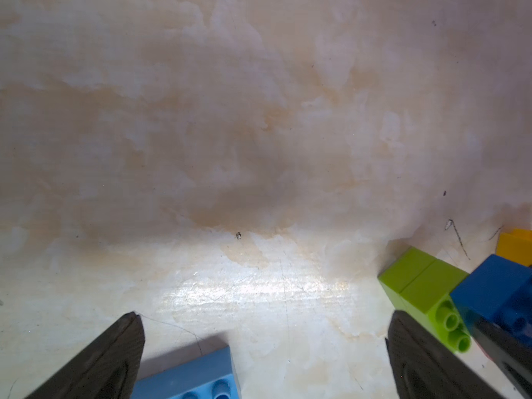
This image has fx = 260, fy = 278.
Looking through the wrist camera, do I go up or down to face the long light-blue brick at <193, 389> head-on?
Down
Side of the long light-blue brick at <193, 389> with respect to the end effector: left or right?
Left
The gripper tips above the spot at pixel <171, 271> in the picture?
No
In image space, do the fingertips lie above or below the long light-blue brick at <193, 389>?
Above
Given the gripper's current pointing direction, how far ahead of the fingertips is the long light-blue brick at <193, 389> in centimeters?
1.0 cm
